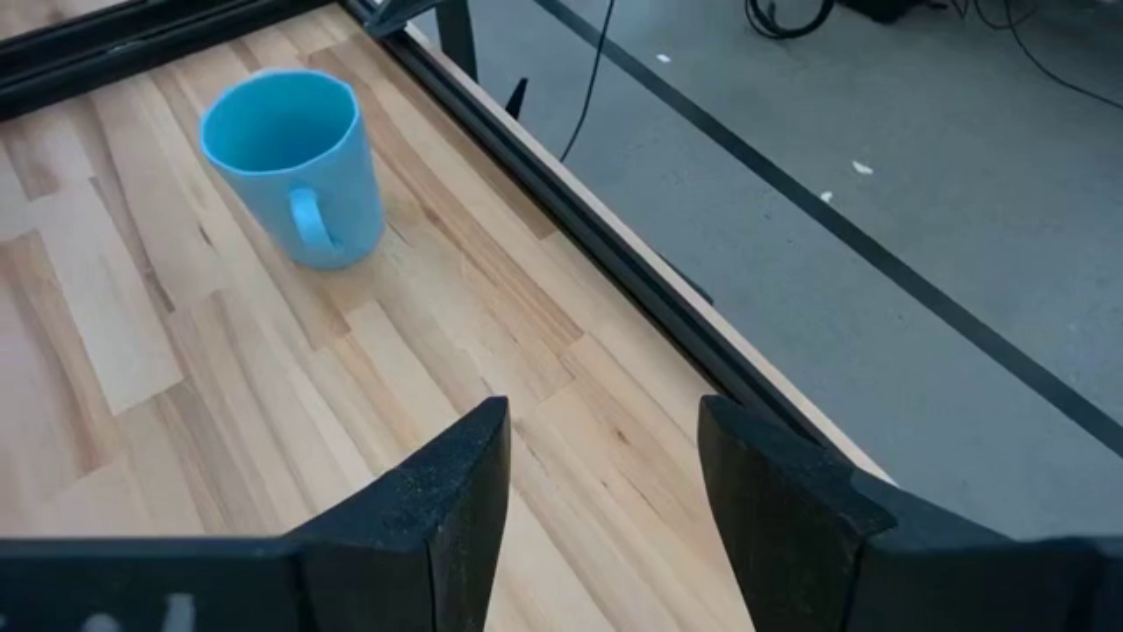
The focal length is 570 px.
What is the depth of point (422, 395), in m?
0.34
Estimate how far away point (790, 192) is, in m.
1.63
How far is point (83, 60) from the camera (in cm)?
47.1
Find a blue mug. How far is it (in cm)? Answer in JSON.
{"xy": [283, 139], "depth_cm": 36.9}
